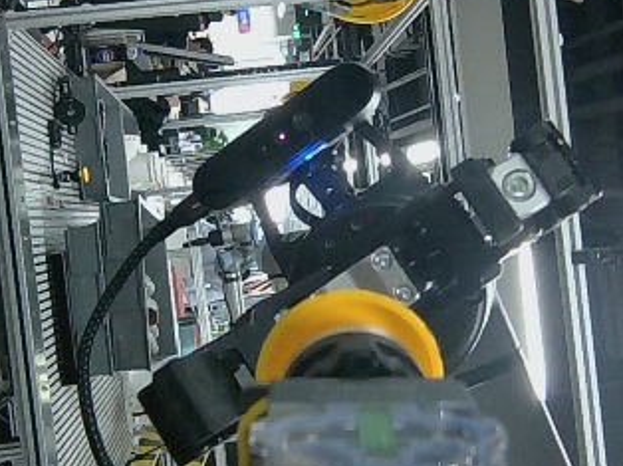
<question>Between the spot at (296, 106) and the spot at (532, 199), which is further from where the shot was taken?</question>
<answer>The spot at (296, 106)</answer>
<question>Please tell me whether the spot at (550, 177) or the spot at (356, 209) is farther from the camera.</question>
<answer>The spot at (356, 209)</answer>
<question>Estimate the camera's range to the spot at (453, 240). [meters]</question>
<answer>About 0.282 meters</answer>
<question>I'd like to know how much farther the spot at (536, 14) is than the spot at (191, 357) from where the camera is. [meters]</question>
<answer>About 1.069 meters</answer>
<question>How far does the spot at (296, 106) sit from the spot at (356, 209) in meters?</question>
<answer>About 0.064 meters</answer>
